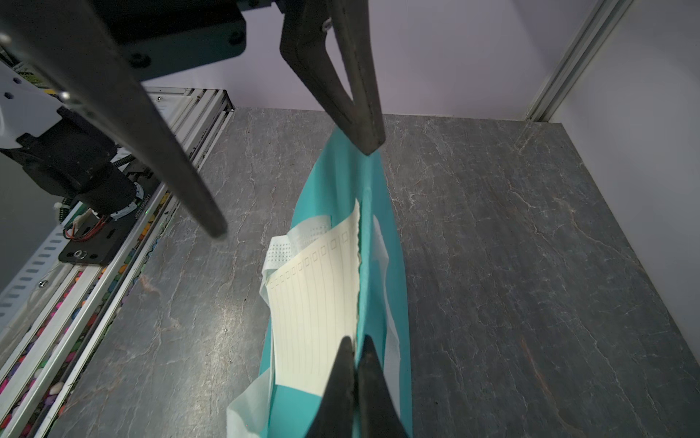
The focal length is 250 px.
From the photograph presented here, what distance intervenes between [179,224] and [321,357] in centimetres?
38.2

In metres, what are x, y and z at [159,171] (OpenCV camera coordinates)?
(-0.056, -0.011, 0.071)

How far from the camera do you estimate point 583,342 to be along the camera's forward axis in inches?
11.42

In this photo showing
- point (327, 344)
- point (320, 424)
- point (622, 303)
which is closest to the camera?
point (320, 424)

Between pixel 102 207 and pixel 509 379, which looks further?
pixel 102 207

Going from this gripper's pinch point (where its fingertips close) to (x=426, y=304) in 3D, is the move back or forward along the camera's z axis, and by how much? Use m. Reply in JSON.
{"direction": "forward", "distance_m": 0.223}

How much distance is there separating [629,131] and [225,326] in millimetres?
625

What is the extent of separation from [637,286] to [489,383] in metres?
0.245

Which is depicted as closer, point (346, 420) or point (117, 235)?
point (346, 420)

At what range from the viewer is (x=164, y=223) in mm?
397

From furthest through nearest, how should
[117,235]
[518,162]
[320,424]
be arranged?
[518,162] > [117,235] > [320,424]

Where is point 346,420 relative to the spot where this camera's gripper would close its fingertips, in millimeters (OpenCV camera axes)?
(-2, -3, -35)

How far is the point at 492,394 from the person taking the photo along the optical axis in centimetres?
26.6

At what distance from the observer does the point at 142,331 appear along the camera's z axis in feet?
1.009

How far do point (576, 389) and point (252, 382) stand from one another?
35.2cm

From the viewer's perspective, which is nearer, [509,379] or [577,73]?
[509,379]

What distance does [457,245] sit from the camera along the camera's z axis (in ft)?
1.187

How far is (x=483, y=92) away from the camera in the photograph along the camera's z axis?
51.4cm

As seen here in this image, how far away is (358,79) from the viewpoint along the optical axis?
9.8 centimetres

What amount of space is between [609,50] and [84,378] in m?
0.860

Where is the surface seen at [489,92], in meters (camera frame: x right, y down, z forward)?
(0.288, -0.234, 0.513)

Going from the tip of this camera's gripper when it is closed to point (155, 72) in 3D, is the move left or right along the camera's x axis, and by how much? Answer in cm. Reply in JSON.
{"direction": "left", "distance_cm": 7.9}

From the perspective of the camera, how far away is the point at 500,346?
0.951 ft

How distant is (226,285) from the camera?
1.105ft

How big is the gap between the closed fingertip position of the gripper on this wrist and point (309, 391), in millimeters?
43

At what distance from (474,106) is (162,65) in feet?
1.910

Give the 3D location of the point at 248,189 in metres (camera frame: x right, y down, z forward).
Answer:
(-0.181, -0.038, 0.428)
